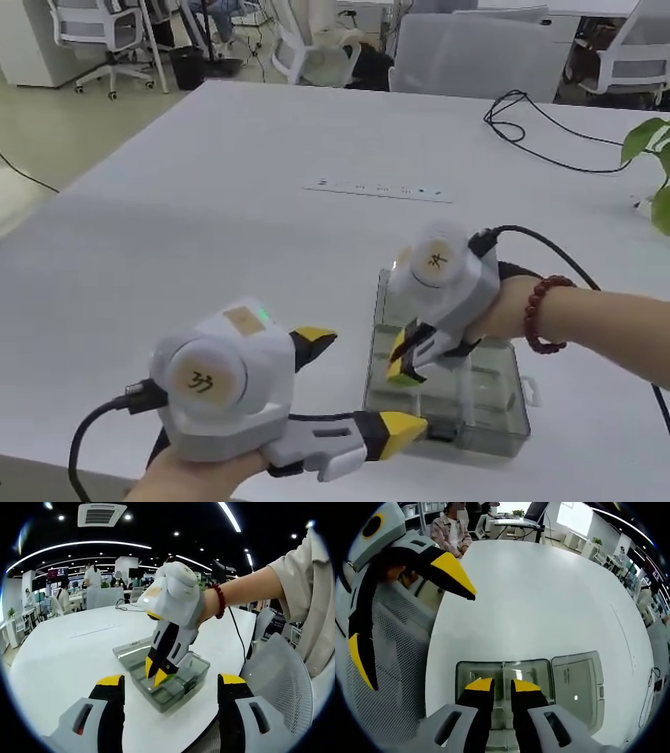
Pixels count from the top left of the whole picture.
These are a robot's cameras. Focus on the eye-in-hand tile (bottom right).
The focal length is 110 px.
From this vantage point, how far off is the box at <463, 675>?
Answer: 0.131 m from the camera.
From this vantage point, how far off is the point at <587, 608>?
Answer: 0.239 m from the camera.
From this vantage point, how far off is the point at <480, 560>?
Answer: 0.322 m from the camera.
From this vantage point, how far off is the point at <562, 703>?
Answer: 0.113 m from the camera.
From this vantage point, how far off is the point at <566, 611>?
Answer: 0.226 m from the camera.
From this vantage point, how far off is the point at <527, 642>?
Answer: 0.188 m from the camera.
